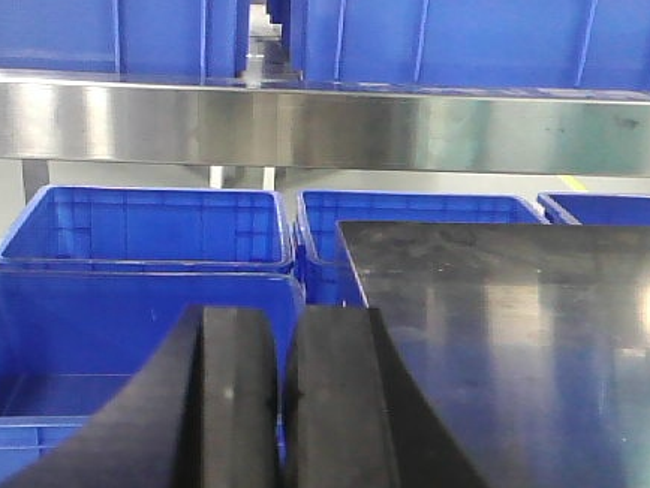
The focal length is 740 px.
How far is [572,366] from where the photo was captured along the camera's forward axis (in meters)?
0.416

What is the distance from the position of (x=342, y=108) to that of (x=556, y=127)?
6.37 inches

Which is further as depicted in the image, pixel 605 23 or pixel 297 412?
pixel 605 23

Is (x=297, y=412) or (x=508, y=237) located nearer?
(x=297, y=412)

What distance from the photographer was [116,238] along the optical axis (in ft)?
4.233

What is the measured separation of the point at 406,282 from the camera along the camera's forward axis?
1.602 ft

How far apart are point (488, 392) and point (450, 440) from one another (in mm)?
307

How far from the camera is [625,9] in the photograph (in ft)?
1.979

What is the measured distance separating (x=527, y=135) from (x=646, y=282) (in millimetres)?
131

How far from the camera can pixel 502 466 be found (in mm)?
338

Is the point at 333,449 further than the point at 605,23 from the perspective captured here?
No

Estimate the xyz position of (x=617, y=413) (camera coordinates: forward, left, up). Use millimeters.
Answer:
(381, -140, -81)

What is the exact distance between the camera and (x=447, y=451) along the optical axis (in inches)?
3.49

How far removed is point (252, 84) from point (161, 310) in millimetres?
546

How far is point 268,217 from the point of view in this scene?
1.369m

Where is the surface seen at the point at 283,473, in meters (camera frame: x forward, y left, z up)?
(0.092, 0.005, -0.028)

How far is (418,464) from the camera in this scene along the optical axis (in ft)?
0.278

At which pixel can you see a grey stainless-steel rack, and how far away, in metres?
(95, 114), 0.511 metres
